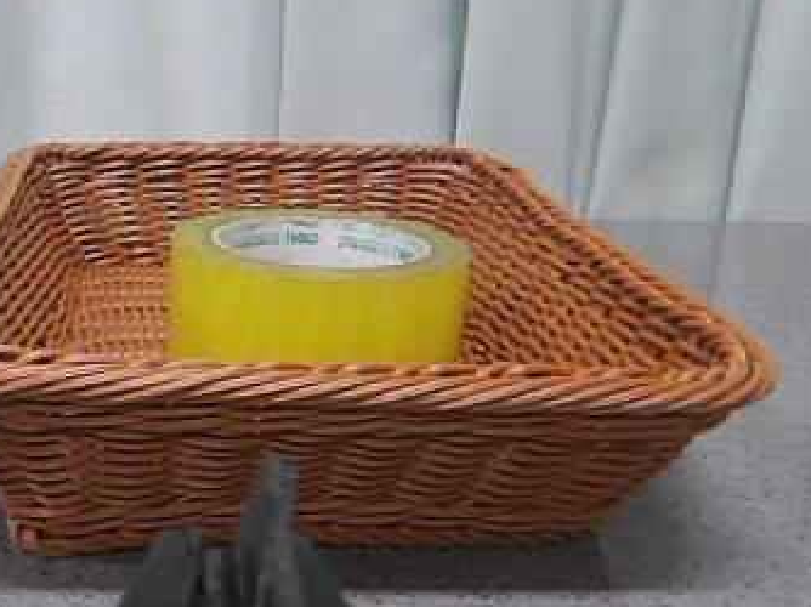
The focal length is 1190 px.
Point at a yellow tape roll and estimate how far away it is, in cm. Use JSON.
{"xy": [270, 285], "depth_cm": 39.3}
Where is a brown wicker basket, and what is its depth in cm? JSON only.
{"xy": [42, 353], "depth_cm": 29.5}
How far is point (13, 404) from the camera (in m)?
0.30
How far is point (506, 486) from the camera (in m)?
0.33
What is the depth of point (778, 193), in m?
0.81
